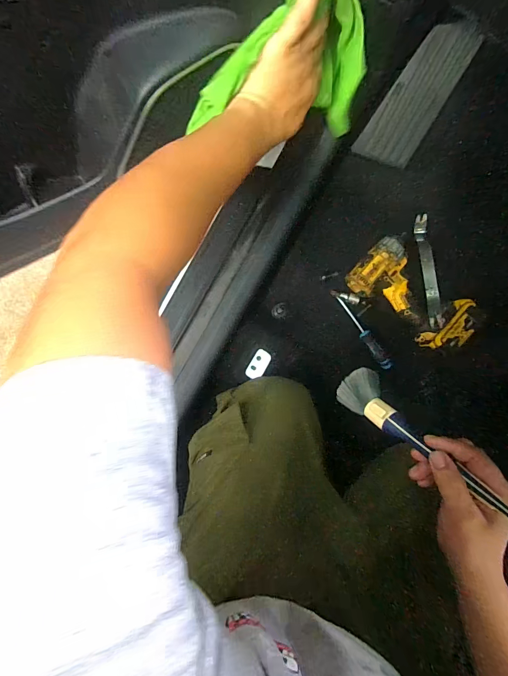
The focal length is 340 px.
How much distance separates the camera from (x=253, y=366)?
0.639m

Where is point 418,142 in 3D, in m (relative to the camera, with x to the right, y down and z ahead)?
(0.310, -0.370, 0.639)

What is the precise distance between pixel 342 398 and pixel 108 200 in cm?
35.0

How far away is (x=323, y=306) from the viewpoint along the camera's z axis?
0.698m

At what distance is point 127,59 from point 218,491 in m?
0.502

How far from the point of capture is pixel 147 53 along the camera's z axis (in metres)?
0.329

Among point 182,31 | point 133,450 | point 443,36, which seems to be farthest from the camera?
point 443,36

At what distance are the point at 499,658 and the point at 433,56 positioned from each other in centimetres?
80.3

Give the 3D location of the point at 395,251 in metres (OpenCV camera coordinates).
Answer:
(0.267, -0.163, 0.635)

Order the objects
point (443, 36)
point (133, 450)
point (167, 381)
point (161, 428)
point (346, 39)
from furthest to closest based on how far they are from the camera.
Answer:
point (443, 36) → point (346, 39) → point (167, 381) → point (161, 428) → point (133, 450)

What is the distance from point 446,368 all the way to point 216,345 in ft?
1.406

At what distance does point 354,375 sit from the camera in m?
0.436

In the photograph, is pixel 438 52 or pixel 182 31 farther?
pixel 438 52

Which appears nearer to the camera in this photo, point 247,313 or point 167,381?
point 167,381

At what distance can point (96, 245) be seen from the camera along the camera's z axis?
0.745 feet

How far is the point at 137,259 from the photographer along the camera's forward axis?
0.226m

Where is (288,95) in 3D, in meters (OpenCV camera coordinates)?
(0.037, -0.261, 0.364)

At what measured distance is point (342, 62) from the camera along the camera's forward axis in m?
0.426

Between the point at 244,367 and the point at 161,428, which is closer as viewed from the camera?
the point at 161,428

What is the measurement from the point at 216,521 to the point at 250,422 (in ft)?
0.448

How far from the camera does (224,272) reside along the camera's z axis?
588mm

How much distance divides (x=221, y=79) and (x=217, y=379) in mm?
428

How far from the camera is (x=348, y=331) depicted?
695 mm
